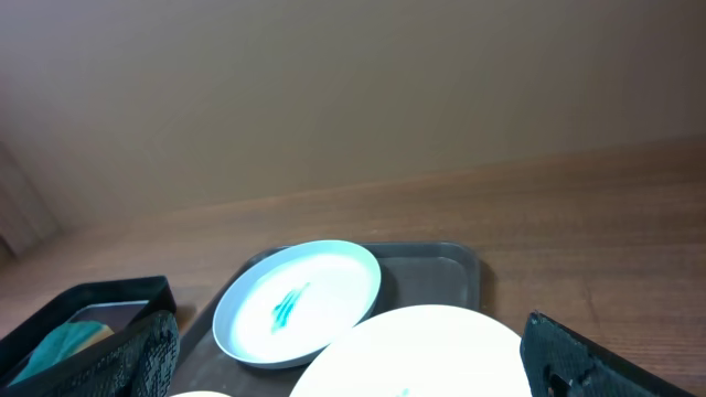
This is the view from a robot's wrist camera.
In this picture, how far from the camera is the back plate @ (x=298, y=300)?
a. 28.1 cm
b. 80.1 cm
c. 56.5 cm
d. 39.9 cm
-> d.
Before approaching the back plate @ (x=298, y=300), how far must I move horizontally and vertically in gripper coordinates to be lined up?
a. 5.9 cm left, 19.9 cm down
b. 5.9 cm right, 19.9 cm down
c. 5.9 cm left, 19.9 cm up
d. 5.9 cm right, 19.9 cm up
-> a.
